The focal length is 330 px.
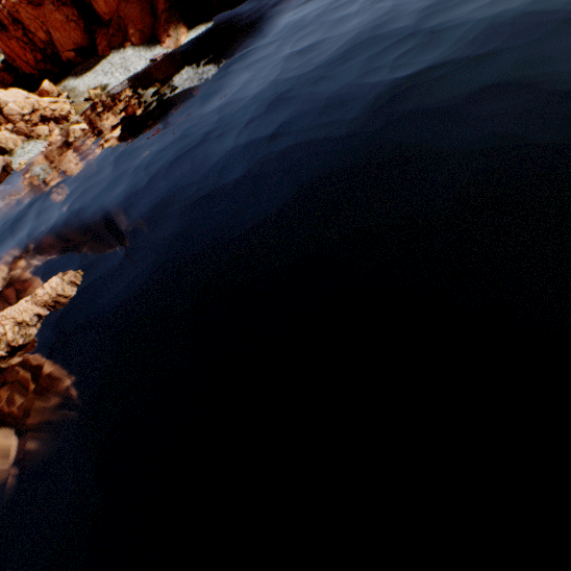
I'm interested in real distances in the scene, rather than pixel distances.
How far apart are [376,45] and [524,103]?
11467 mm

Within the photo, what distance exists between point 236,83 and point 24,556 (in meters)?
28.3

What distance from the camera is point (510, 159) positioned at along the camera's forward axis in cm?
1051

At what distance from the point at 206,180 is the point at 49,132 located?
35988mm

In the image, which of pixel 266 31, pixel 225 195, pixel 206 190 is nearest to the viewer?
pixel 225 195

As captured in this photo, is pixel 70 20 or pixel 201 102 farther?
pixel 70 20

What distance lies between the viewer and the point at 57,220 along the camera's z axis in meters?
22.7

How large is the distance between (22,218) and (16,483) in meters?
23.0

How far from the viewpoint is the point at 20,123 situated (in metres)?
39.9

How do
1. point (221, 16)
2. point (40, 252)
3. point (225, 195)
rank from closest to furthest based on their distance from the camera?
point (225, 195) < point (40, 252) < point (221, 16)

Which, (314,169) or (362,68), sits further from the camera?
(362,68)

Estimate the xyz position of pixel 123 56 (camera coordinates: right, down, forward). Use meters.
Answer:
(-23.32, -32.93, 47.54)

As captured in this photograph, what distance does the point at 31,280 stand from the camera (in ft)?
61.0

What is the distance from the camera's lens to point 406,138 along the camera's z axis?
13241mm

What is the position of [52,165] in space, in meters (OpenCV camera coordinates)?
(-22.74, -11.77, 32.29)

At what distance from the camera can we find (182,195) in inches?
700

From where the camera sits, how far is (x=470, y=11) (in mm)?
17557

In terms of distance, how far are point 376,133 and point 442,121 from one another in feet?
8.29

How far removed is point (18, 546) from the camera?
9.08 m

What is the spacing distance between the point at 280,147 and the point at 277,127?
87.5 inches

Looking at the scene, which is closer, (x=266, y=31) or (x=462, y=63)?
(x=462, y=63)

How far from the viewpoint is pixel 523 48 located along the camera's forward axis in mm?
13786

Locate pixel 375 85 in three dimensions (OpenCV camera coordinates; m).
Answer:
(4.51, -10.03, 16.69)
